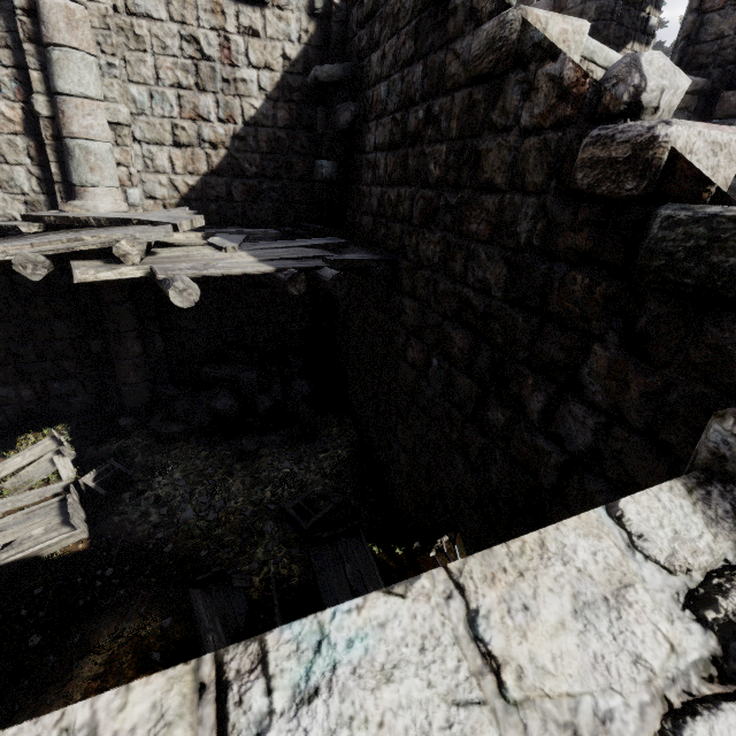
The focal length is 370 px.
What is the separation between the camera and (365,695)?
0.64 metres

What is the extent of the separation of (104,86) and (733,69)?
1066 cm

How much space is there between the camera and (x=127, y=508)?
261 inches

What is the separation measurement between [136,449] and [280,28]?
29.0ft

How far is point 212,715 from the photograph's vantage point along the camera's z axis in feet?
2.00

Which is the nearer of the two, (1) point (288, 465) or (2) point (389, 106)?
(2) point (389, 106)

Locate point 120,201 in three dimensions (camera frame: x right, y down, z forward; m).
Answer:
(-4.69, -3.15, 6.97)

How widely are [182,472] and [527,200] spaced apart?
24.5 ft

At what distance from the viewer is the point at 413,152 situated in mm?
4902

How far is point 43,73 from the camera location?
603 cm

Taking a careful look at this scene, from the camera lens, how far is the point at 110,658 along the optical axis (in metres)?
4.76

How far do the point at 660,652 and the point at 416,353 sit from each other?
458cm

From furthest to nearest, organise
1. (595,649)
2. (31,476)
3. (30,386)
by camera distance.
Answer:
(30,386), (31,476), (595,649)

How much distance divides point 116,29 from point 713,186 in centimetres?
894

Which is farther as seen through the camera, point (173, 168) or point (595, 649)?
point (173, 168)

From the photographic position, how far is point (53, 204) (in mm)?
6984

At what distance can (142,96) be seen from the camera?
6.77m

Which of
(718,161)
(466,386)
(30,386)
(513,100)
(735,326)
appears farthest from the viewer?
(30,386)

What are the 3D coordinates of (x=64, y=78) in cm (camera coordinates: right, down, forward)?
(-487, -465, 591)

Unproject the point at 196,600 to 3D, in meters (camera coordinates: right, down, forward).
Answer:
(-2.37, 3.21, 5.07)

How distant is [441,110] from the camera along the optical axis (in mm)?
4258

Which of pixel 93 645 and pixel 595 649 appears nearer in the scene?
pixel 595 649

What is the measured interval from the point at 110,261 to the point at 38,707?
209 inches
